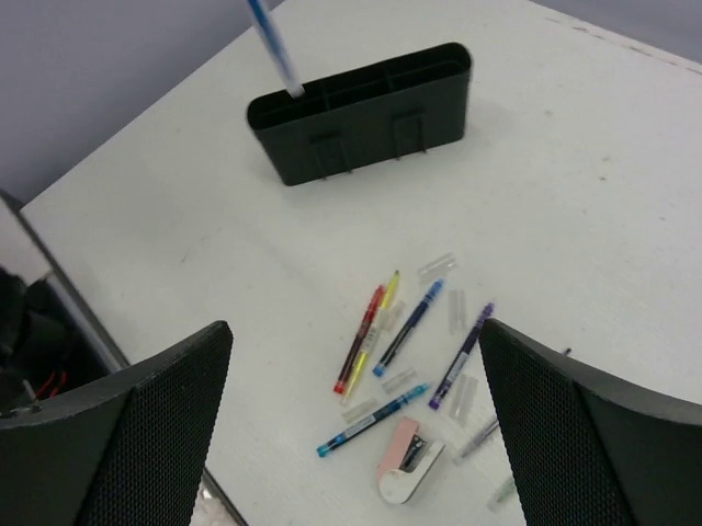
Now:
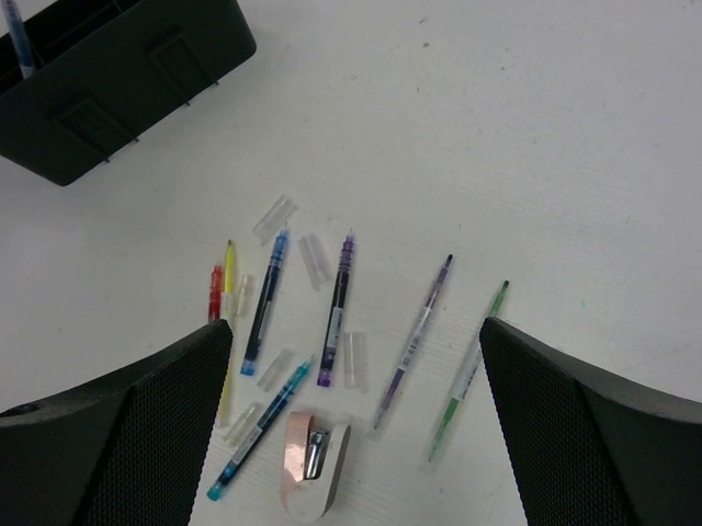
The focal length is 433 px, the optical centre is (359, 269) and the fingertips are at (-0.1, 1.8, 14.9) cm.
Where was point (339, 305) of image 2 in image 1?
[466, 351]
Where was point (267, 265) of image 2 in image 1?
[419, 300]
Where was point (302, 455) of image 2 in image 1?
[403, 450]
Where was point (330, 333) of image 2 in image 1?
[452, 370]
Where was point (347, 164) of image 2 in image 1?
[507, 248]
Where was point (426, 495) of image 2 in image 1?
out of view
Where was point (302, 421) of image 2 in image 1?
[410, 426]
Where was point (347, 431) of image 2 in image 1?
[442, 448]
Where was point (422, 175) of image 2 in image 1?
[566, 279]
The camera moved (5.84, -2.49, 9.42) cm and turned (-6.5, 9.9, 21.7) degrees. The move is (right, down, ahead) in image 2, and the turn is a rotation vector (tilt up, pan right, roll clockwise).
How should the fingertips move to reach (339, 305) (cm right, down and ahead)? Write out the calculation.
Same point in image 1: (466, 351)
Lens distortion: small
Without the rotation = (466, 351) rotated by (6.5, -9.9, -21.7) degrees = (403, 271)
Parallax in x = 403 − 339 = 64 px
Pixels from centre = 403 − 359 = 44 px
Depth = (focal length × move right − pixels from centre × move ahead) / parallax = (433 × 5.84 − 44 × 9.42) / 64 = (2528.72 − 414.48) / 64 = 2114.24 / 64 = 33.0 cm
Right of the camera = (x − centre x) × depth / focal length = (339 − 359) × 33.0 / 433 = -1.5 cm
Down from the camera = (y − centre y) × depth / focal length = (305 − 269) × 33.0 / 433 = 2.7 cm
Offset = (right, down, depth) − fingertips = (-1.5, 2.7, 33.0) − (-0.1, 1.8, 14.9) = (-1.4, 0.9, 18.1) cm
If I closed now, would that point be between the fingertips? no
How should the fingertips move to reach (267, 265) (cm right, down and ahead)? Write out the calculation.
Same point in image 1: (419, 300)
Lens distortion: small
Without the rotation = (419, 300) rotated by (6.5, -9.9, -21.7) degrees = (343, 242)
Parallax in x = 343 − 267 = 76 px
Pixels from centre = 343 − 359 = -16 px
Depth = (focal length × move right − pixels from centre × move ahead) / parallax = (433 × 5.84 − (-16) × 9.42) / 76 = (2528.72 − (-150.72)) / 76 = 2679.44 / 76 = 35.3 cm
Right of the camera = (x − centre x) × depth / focal length = (267 − 359) × 35.3 / 433 = -7.5 cm
Down from the camera = (y − centre y) × depth / focal length = (265 − 269) × 35.3 / 433 = -0.3 cm
Offset = (right, down, depth) − fingertips = (-7.5, -0.3, 35.3) − (-0.1, 1.8, 14.9) = (-7.4, -2.1, 20.4) cm
If I closed now, would that point be between the fingertips? no
